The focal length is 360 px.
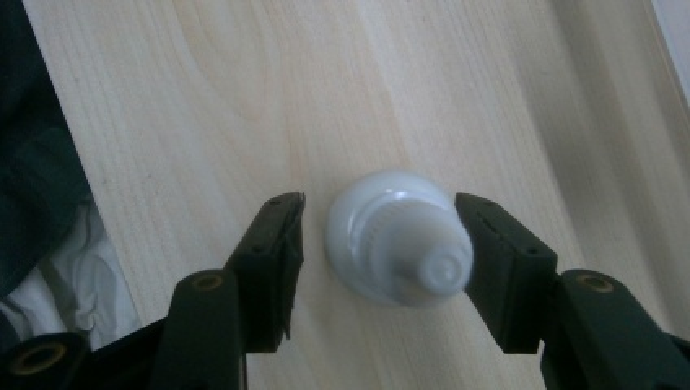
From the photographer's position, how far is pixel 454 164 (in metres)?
0.128

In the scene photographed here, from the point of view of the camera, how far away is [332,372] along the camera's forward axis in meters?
0.128

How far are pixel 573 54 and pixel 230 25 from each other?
0.408 feet

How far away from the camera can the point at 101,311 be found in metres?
0.211

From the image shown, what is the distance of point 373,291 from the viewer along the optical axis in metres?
0.118

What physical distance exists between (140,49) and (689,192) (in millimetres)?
206

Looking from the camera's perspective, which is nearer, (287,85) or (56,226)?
(287,85)

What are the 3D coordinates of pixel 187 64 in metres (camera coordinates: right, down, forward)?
(-0.055, -0.046, 0.124)

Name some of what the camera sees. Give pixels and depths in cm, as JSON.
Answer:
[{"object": "small white bottle", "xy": [363, 205], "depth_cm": 11.3}]

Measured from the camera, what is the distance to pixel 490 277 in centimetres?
7.8

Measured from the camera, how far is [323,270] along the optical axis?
12.7cm

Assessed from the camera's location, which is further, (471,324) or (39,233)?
(39,233)

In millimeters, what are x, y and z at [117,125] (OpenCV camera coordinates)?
(-80, -24, 124)

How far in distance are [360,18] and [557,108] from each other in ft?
0.258

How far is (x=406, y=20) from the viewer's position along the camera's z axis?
0.126 m

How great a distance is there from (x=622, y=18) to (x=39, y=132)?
0.258 metres

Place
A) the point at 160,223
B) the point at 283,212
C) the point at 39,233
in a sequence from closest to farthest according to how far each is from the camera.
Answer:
the point at 283,212 < the point at 160,223 < the point at 39,233

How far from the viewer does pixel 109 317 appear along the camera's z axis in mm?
211
